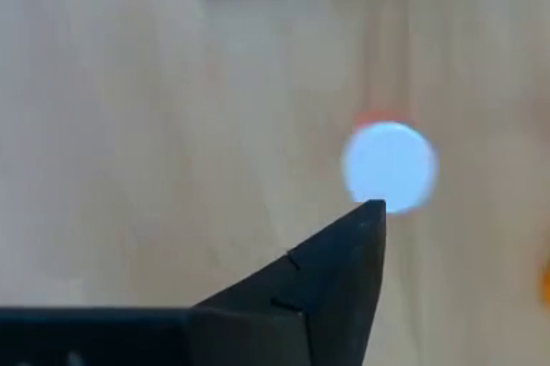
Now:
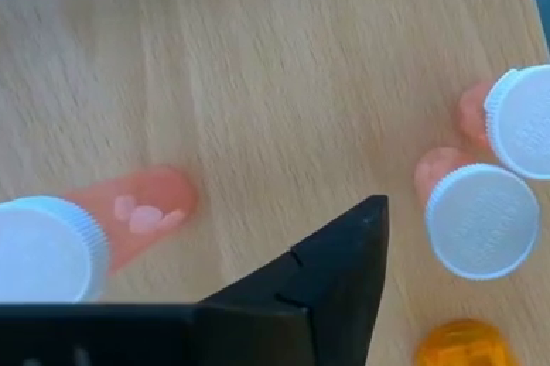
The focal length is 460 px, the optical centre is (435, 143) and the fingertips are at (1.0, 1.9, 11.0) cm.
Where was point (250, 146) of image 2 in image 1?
[449, 98]
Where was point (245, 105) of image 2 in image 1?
[449, 66]
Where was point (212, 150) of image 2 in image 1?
[421, 98]
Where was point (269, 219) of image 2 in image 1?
[456, 155]
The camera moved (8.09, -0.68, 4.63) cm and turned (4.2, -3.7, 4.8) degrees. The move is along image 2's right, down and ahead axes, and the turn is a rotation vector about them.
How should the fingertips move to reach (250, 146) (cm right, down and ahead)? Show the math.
In image 1: (449, 98)
Lens distortion: small
Without the rotation = (449, 98) rotated by (-4.2, 3.7, -4.8) degrees = (476, 129)
Parallax in x = 476 − 250 = 226 px
Pixels from centre = 476 − 435 = 41 px
Depth = (focal length × move right − pixels from centre × move ahead) ÷ parallax = (460 × 8.09 − 41 × 4.63) ÷ 226 = (3721.4 − 189.83) ÷ 226 = 3531.57 ÷ 226 = 15.6 cm
Right of the camera = (x − centre x) × depth ÷ focal length = (250 − 435) × 15.6 ÷ 460 = -6.3 cm
Down from the camera = (y − centre y) × depth ÷ focal length = (146 − 143) × 15.6 ÷ 460 = 0.1 cm
Offset = (right, down, depth) − fingertips = (-6.3, 0.1, 15.6) − (1.0, 1.9, 11.0) = (-7.3, -1.8, 4.6) cm
Between the fingers? no
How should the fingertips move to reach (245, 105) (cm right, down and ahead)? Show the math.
In image 1: (449, 66)
Lens distortion: small
Without the rotation = (449, 66) rotated by (-4.2, 3.7, -4.8) degrees = (473, 98)
Parallax in x = 473 − 245 = 228 px
Pixels from centre = 473 − 435 = 38 px
Depth = (focal length × move right − pixels from centre × move ahead) ÷ parallax = (460 × 8.09 − 38 × 4.63) ÷ 228 = (3721.4 − 175.94) ÷ 228 = 3545.46 ÷ 228 = 15.6 cm
Right of the camera = (x − centre x) × depth ÷ focal length = (245 − 435) × 15.6 ÷ 460 = -6.4 cm
Down from the camera = (y − centre y) × depth ÷ focal length = (105 − 143) × 15.6 ÷ 460 = -1.3 cm
Offset = (right, down, depth) − fingertips = (-6.4, -1.3, 15.6) − (1.0, 1.9, 11.0) = (-7.4, -3.2, 4.6) cm
Between the fingers? no
